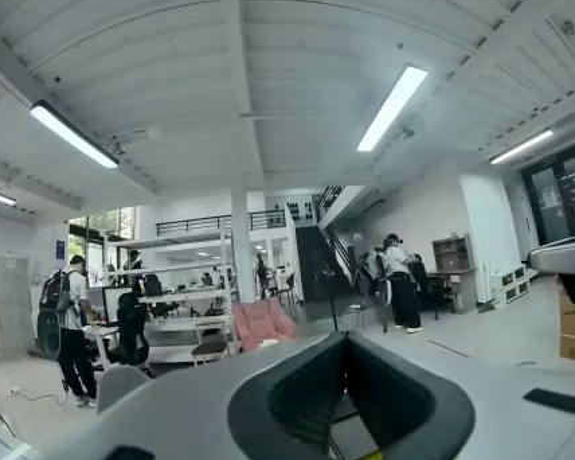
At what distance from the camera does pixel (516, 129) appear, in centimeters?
Looks like 180.8 cm.

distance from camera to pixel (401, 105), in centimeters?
Roughly 141.9 cm.

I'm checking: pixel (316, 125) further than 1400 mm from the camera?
Yes

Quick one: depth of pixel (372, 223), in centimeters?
It's roughly 548.0 cm from the lens.

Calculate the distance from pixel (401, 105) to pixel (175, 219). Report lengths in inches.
Around 312.2 in, point to point.

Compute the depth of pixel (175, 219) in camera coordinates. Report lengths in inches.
294.4 in or so.

